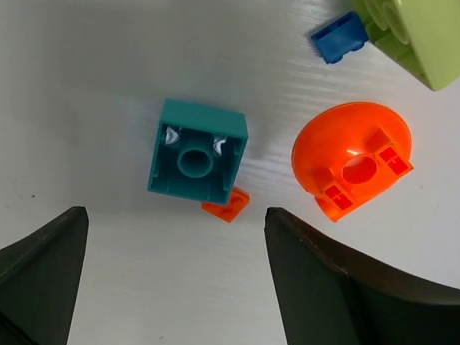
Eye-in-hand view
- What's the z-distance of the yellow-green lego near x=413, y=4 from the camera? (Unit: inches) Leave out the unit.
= 3.6
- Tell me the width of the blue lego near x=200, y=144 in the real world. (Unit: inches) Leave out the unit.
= 1.2
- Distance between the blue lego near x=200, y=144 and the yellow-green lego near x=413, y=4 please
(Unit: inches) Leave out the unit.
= 3.0
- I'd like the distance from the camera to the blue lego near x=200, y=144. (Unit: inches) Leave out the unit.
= 5.6
